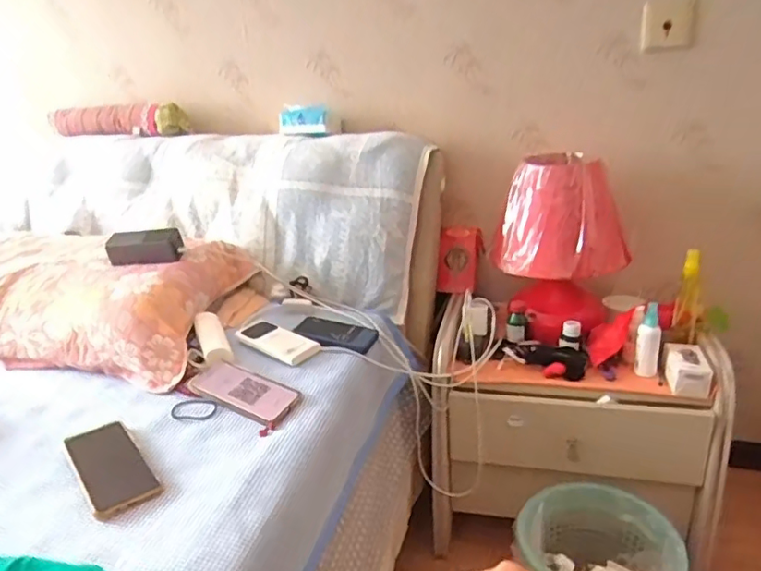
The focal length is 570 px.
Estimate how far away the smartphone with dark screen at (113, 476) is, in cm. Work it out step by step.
Endpoints: (93, 429), (131, 507)
True size ≈ 10.9 cm
Size in pixels = √((131 - 93)² + (507 - 429)²) = 87 px
Depth = focal length × true size / size in pixels = 570 × 10.9 / 87 = 71.4 cm
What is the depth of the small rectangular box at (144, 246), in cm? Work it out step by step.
Endpoints: (105, 250), (183, 244)
True size ≈ 14.8 cm
Size in pixels = √((183 - 105)² + (250 - 244)²) = 78 px
Depth = focal length × true size / size in pixels = 570 × 14.8 / 78 = 108.2 cm
